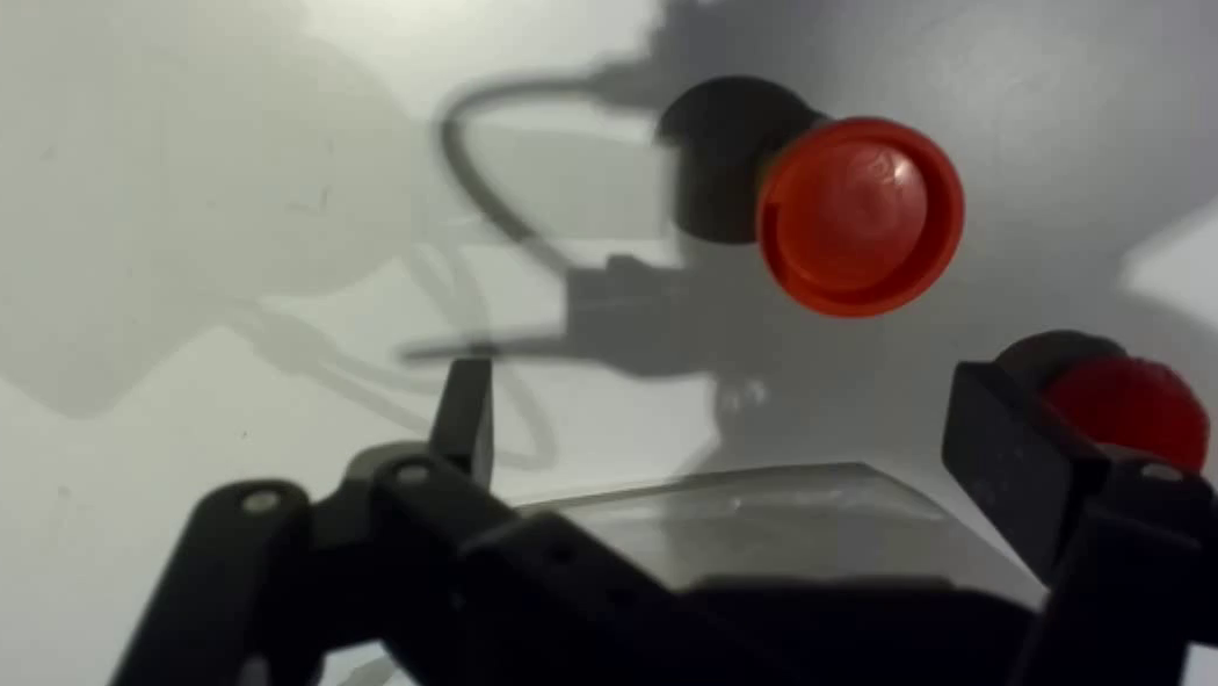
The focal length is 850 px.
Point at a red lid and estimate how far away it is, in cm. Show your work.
Location: (861, 208)
Edge pixels: (764, 252), (959, 180)
Apparent size = sqrt((959 - 764)**2 + (252 - 180)**2) = 208 px
Actual size ~ 5.0 cm
Distance = focal length * actual size / apparent size = 850 * 5.0 / 208 = 20.4 cm
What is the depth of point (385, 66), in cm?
26.3
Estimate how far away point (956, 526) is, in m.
0.295
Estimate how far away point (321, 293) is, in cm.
29.0
